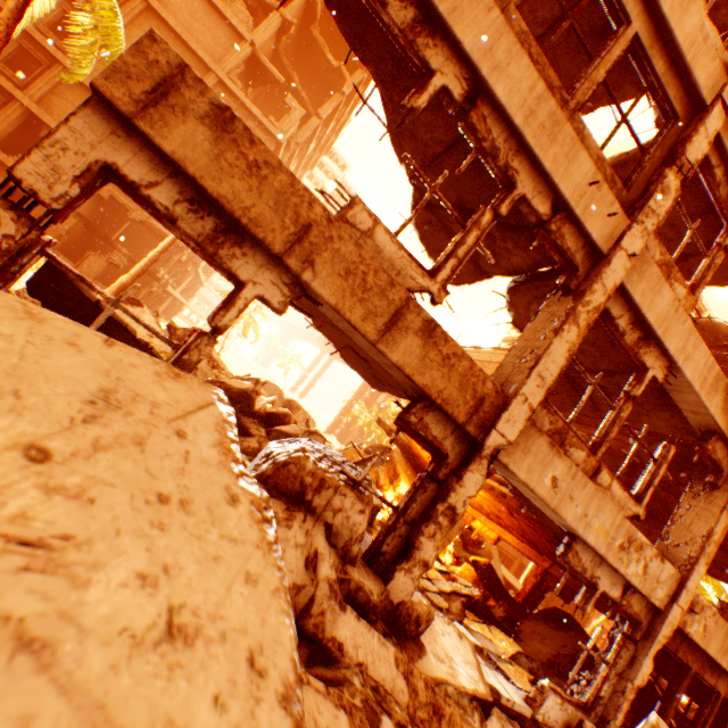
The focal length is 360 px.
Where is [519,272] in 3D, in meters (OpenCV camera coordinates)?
(2.81, -1.65, 6.58)

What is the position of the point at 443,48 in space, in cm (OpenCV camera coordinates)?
(83, -333, 384)

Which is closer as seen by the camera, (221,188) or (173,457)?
(173,457)

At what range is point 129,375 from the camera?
7.11 feet

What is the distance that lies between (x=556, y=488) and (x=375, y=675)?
3.15 m

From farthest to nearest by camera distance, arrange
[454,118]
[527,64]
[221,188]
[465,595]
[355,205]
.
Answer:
[465,595] → [454,118] → [527,64] → [355,205] → [221,188]

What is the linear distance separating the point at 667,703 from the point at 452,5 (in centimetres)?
1117

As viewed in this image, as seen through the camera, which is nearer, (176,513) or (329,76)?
(176,513)

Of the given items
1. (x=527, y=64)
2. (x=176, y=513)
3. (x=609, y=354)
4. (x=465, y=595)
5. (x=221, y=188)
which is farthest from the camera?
(x=465, y=595)

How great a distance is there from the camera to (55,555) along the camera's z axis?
3.94ft

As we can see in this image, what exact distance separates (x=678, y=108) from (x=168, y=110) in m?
6.78

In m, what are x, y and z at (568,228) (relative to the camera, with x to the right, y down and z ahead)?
(2.62, -1.74, 4.67)

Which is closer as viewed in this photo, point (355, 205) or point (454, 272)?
point (355, 205)

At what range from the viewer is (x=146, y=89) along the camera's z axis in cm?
284

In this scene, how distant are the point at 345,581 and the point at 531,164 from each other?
200 inches

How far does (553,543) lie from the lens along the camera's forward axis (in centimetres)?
1062

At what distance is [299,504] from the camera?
11.9 feet

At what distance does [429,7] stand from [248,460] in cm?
691

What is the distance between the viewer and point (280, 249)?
3.31 m

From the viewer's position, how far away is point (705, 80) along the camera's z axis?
526 centimetres

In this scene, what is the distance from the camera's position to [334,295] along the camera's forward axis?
3529mm

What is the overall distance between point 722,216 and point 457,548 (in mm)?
16631

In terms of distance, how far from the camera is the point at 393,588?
3.96 meters
